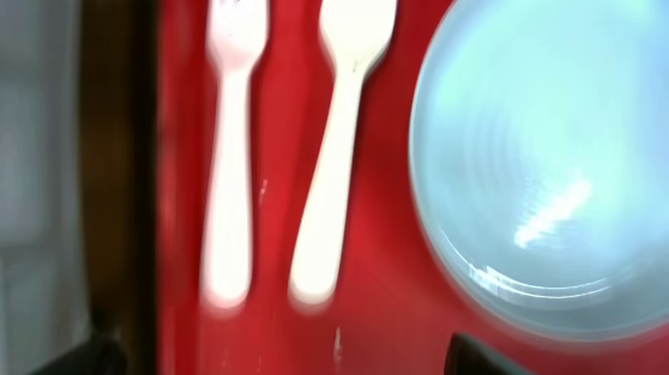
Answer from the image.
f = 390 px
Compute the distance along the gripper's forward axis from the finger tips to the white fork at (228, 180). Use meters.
0.091 meters ahead.
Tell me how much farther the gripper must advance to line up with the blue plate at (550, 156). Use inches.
Around 4.5 inches forward.
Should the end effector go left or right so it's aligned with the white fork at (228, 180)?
I'm going with left.
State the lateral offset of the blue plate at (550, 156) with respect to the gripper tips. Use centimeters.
13.1 centimeters to the right, roughly.
